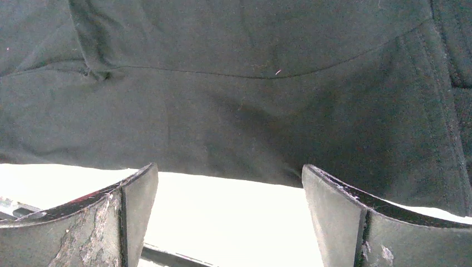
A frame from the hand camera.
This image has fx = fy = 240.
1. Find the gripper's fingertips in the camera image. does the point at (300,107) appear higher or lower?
higher
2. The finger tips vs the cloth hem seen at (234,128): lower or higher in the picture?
lower
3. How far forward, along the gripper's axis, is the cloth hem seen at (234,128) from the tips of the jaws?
around 38 millimeters
